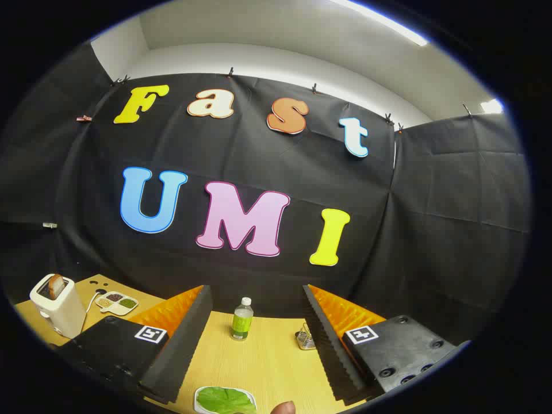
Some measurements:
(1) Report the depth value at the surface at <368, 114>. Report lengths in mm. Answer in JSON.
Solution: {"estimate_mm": 909}
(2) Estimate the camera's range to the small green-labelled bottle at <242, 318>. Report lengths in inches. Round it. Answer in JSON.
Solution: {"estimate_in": 19}
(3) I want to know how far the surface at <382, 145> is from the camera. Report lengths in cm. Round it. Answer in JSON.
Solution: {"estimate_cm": 92}
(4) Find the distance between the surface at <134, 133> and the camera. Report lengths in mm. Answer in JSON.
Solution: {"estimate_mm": 677}
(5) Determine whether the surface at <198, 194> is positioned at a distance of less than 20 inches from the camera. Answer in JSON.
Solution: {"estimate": false}
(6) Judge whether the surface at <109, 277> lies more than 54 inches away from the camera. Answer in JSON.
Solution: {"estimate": false}
